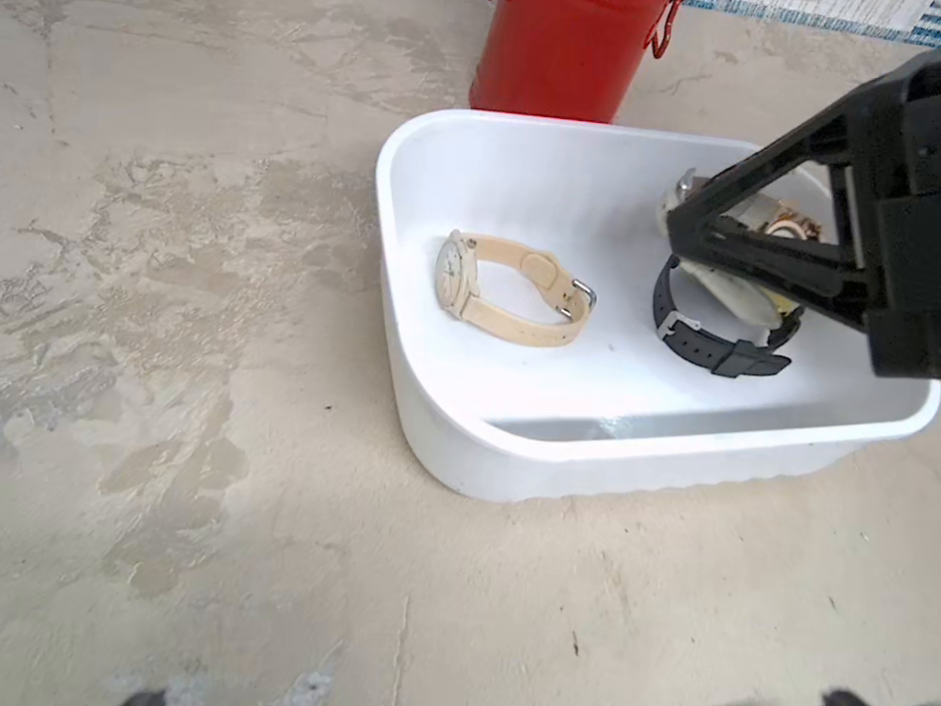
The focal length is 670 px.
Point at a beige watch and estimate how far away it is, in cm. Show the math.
Pixel: (464, 251)
Endpoints: (436, 265), (588, 318)
Apparent size = √((588 - 436)² + (318 - 265)²) = 161 px
Real size ≈ 7.7 cm
Depth = focal length · real size / apparent size = 670 · 7.7 / 161 = 32.0 cm
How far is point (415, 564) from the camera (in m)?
0.245
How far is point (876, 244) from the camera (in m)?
0.182
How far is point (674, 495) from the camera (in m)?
0.292
